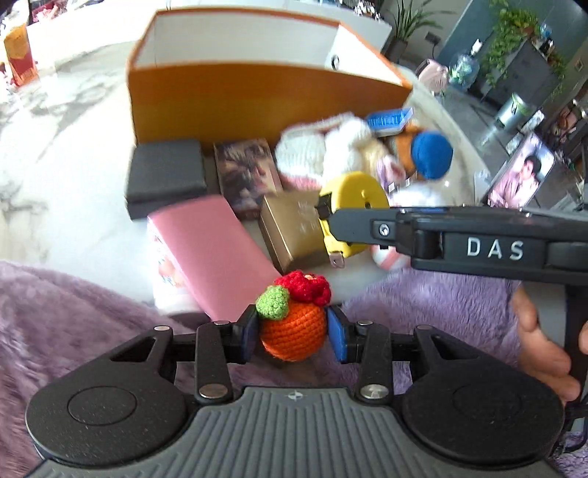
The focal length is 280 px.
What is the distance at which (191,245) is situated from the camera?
7.37 inches

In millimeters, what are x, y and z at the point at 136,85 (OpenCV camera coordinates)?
(-134, -137, 176)

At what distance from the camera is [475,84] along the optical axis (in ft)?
6.620

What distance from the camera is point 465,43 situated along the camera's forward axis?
5.492 feet

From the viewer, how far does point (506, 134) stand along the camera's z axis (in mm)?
1936

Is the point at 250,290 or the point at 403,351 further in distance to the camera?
the point at 250,290

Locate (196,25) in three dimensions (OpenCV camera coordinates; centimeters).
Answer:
(-14.2, -32.2, 28.3)

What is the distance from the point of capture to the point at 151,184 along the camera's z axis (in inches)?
8.08

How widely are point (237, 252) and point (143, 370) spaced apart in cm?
13.6

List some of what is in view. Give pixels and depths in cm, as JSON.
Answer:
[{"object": "gold box", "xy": [294, 232], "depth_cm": 22.3}, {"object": "crocheted orange ball", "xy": [292, 331], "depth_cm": 12.8}, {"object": "pink pouch", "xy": [217, 254], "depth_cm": 18.9}]

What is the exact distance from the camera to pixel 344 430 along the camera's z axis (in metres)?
0.047

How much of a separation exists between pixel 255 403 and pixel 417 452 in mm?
38

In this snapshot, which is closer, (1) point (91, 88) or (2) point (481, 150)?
(1) point (91, 88)

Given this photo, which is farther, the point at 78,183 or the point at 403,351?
the point at 78,183

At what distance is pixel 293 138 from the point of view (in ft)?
0.913

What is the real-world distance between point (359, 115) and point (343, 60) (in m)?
0.193

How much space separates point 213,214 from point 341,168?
0.420 ft

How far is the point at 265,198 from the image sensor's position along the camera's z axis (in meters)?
0.235
